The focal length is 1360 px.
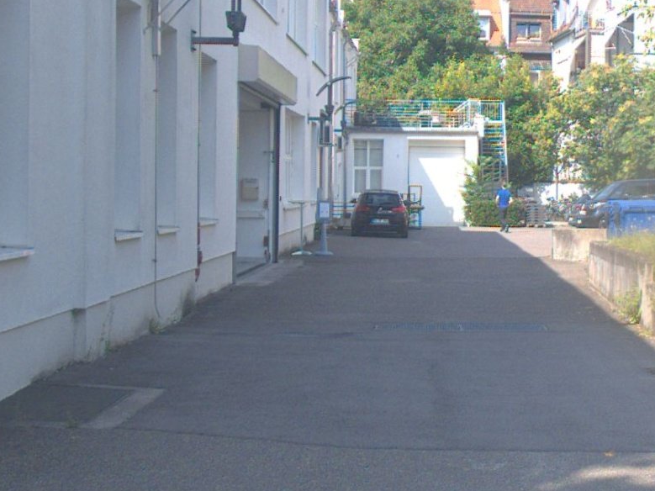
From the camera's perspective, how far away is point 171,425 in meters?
9.17

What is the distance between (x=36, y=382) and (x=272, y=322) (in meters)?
6.13

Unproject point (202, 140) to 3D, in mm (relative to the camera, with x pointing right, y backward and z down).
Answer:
(-1832, -20470, -1480)

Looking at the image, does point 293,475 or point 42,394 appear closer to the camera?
point 293,475

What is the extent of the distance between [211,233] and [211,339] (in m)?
5.54

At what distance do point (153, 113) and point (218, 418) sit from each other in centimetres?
613

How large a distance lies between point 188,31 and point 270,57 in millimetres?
9732

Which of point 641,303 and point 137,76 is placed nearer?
point 137,76

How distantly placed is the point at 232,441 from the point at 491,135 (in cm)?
6085

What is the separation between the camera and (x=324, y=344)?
14.5m

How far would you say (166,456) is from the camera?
8096 millimetres

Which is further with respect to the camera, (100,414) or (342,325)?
(342,325)

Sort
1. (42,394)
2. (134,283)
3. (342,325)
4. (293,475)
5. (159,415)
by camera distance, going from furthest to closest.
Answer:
(342,325) → (134,283) → (42,394) → (159,415) → (293,475)

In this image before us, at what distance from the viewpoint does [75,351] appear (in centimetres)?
1202

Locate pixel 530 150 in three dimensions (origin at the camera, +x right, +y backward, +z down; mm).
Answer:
(10347, -68612, -4578)

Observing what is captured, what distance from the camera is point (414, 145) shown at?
58634 mm

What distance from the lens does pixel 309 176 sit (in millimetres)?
35710

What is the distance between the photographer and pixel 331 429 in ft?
29.4

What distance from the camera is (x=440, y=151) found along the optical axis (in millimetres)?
58677

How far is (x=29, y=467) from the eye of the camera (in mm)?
7806

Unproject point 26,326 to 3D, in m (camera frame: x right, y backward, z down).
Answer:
(-2.24, -10.64, 0.57)

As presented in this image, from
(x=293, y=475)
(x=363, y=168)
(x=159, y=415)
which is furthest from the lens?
(x=363, y=168)

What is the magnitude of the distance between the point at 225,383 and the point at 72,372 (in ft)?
4.41
